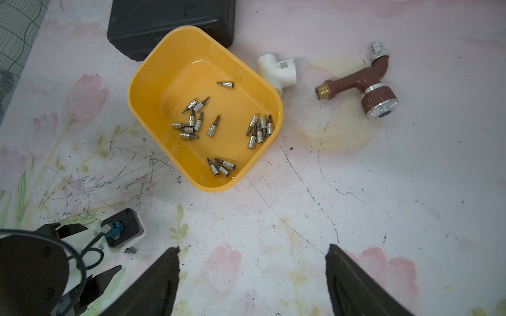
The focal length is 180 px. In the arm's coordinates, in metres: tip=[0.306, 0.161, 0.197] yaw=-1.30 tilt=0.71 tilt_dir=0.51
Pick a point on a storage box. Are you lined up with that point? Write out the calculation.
Storage box: pixel (169, 68)
Spot straight below the gripper: (274, 218)
Gap right in the image ≈ -0.182 m
Gap up in the image ≈ 0.241 m
Image right, in the arm's axes = (cos(yaw), sin(yaw)) = (cos(-1.30), sin(-1.30)) = (0.267, -0.964)
Image up, in the arm's axes = (-sin(yaw), cos(yaw)) = (0.964, 0.267)
Move = gap right · image right + gap up · image up = -0.182 · (0.267, -0.964) + 0.241 · (0.964, 0.267) = (0.184, 0.240) m
Target = tip + move = (0.306, 0.161) + (0.184, 0.240) = (0.490, 0.401) m
Length of the move = √(0.184² + 0.240²) = 0.302 m
Lined up (within 0.02 m)? 0.302 ≥ 0.02, so no
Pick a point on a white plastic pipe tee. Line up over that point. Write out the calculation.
White plastic pipe tee: pixel (274, 73)
Spot straight below the gripper: (274, 218)
Gap right in the image ≈ 0.006 m
Gap up in the image ≈ 0.201 m
Image right, in the arm's axes = (cos(yaw), sin(yaw)) = (cos(-1.30), sin(-1.30)) = (0.267, -0.964)
Image up, in the arm's axes = (-sin(yaw), cos(yaw)) = (0.964, 0.267)
Move = gap right · image right + gap up · image up = 0.006 · (0.267, -0.964) + 0.201 · (0.964, 0.267) = (0.195, 0.048) m
Target = tip + move = (0.306, 0.161) + (0.195, 0.048) = (0.501, 0.209) m
Length of the move = √(0.195² + 0.048²) = 0.201 m
Lined up to begin with (within 0.02 m)? 0.201 ≥ 0.02, so no
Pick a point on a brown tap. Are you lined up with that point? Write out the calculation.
Brown tap: pixel (364, 82)
Spot straight below the gripper: (274, 218)
Gap right in the image ≈ 0.133 m
Gap up in the image ≈ 0.179 m
Image right, in the arm's axes = (cos(yaw), sin(yaw)) = (cos(-1.30), sin(-1.30)) = (0.267, -0.964)
Image up, in the arm's axes = (-sin(yaw), cos(yaw)) = (0.964, 0.267)
Move = gap right · image right + gap up · image up = 0.133 · (0.267, -0.964) + 0.179 · (0.964, 0.267) = (0.208, -0.080) m
Target = tip + move = (0.306, 0.161) + (0.208, -0.080) = (0.514, 0.081) m
Length of the move = √(0.208² + (-0.080)²) = 0.223 m
Lined up (within 0.02 m)? 0.223 ≥ 0.02, so no
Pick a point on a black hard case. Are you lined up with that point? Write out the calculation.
Black hard case: pixel (169, 18)
Spot straight below the gripper: (274, 218)
Gap right in the image ≈ -0.163 m
Gap up in the image ≈ 0.299 m
Image right, in the arm's axes = (cos(yaw), sin(yaw)) = (cos(-1.30), sin(-1.30)) = (0.267, -0.964)
Image up, in the arm's axes = (-sin(yaw), cos(yaw)) = (0.964, 0.267)
Move = gap right · image right + gap up · image up = -0.163 · (0.267, -0.964) + 0.299 · (0.964, 0.267) = (0.245, 0.237) m
Target = tip + move = (0.306, 0.161) + (0.245, 0.237) = (0.551, 0.398) m
Length of the move = √(0.245² + 0.237²) = 0.341 m
Lined up (within 0.02 m)? 0.341 ≥ 0.02, so no
